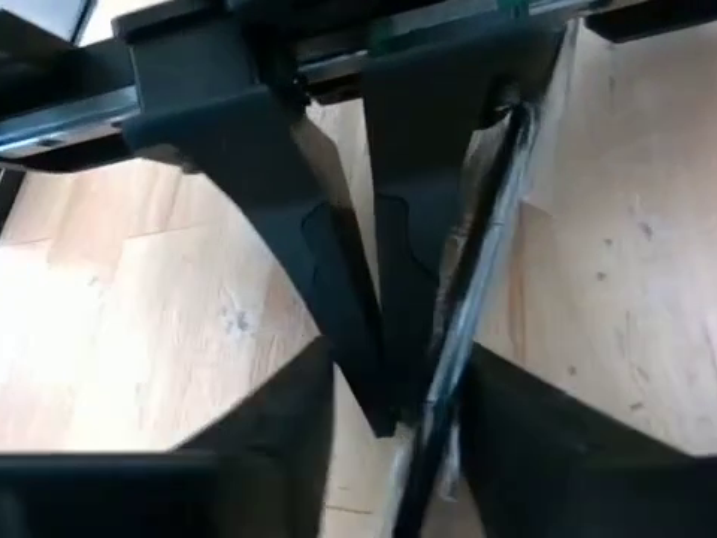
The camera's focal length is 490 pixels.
**Question:** Which object has the greater depth, pixel (347,308) or pixel (539,477)?
**Answer:** pixel (347,308)

